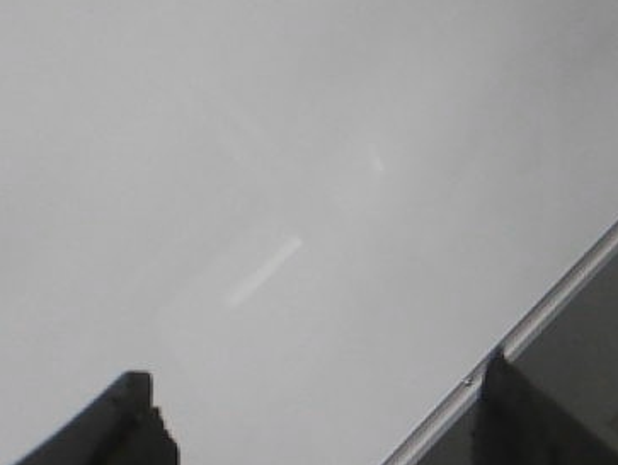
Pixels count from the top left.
Query: what is distance of the spot at pixel x=108, y=269 to the camera
A) 212 mm
B) 331 mm
Result: B
Query: How far apart, point to point, are the spot at pixel x=57, y=38 and the spot at pixel x=183, y=80?
A) 49 mm
B) 503 mm
C) 232 mm
D) 107 mm
Result: A
Query: I need to know: is the spot at pixel x=57, y=38 over 240 mm from the camera?
A) Yes
B) No
Result: A
Query: Determine whether the spot at pixel x=155, y=57 is positioned at a distance of less than 510 mm from the camera.
A) No
B) Yes
Result: B
Query: Camera-to-spot at pixel x=326, y=396 range?
A) 410 mm
B) 60 mm
C) 114 mm
D) 216 mm
Result: A
Query: Which has the larger distance to the camera, the spot at pixel x=423, y=172 or the spot at pixel x=549, y=462?
A) the spot at pixel x=549, y=462
B) the spot at pixel x=423, y=172
Result: B
Query: From the camera, how far is the spot at pixel x=183, y=80?
A) 323 mm
B) 591 mm
Result: A
